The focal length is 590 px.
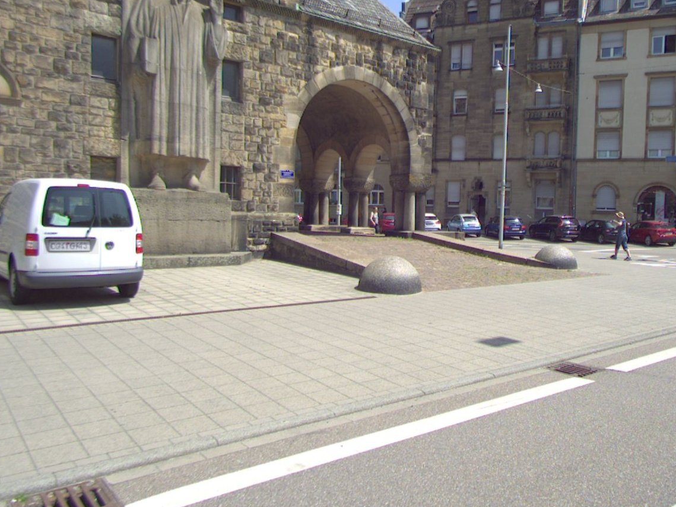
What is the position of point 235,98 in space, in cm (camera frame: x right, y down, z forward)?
(-272, -401, 1607)

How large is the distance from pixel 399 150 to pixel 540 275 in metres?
7.51

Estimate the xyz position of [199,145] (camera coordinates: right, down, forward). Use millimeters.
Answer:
(-3376, -2566, 14861)

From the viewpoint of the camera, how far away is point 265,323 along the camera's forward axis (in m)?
8.09

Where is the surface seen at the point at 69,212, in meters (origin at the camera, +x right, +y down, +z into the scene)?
(-4.50, -0.67, 10.46)

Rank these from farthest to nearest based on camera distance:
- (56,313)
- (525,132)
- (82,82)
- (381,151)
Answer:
(525,132) > (381,151) > (82,82) > (56,313)

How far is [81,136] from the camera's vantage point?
13.8 meters

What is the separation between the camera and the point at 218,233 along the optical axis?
15.1 m

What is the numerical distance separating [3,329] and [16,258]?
1.51 meters

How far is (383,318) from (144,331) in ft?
10.6

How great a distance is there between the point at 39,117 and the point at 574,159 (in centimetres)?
3777

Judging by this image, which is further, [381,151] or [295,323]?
[381,151]

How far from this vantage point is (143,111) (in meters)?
14.4

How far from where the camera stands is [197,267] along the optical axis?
1396 cm

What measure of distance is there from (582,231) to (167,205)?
29.9m

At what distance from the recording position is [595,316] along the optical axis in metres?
9.09

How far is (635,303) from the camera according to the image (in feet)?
34.0

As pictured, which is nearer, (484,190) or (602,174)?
(602,174)

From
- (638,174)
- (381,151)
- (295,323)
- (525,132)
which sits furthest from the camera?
(525,132)

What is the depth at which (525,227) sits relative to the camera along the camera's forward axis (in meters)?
38.9

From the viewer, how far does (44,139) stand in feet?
43.8

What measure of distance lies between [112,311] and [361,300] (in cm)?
383

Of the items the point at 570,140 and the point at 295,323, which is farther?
the point at 570,140
